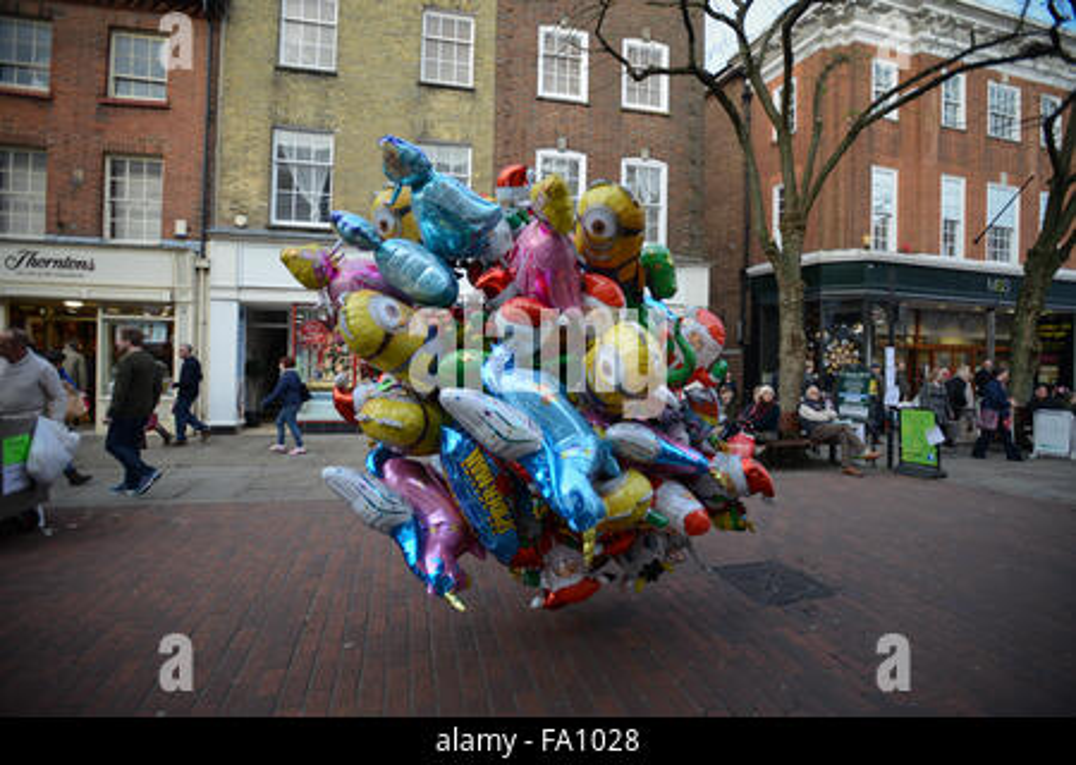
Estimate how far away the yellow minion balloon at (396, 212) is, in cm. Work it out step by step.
Endpoints: (389, 186), (389, 238)
Real size ~ 26.9 cm
Size in the image = 238 - 186 = 52 px
Focal length ~ 560 px
Distance from the camera = focal length * real size / size in the image = 560 * 26.9 / 52 = 289.7 cm
